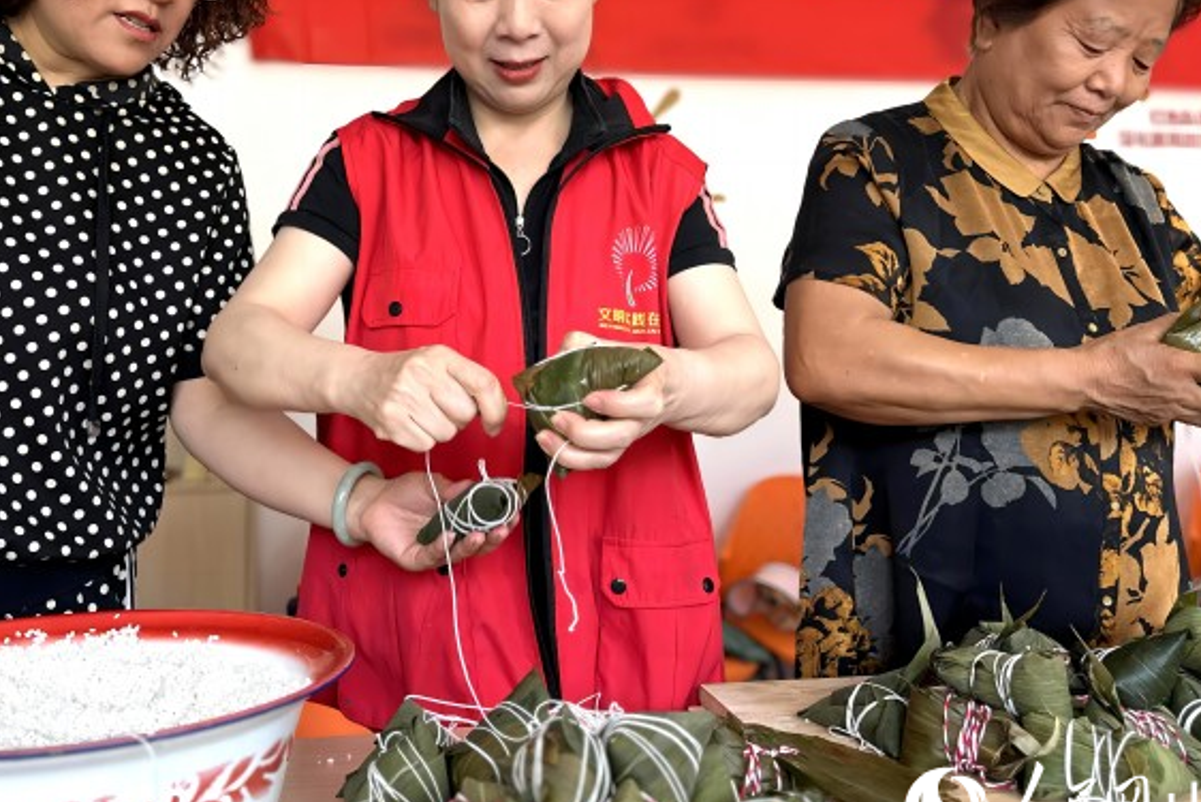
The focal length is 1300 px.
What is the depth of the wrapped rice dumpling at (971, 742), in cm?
117.8
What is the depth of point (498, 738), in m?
1.06
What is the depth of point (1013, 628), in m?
1.30
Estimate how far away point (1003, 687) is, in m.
1.20
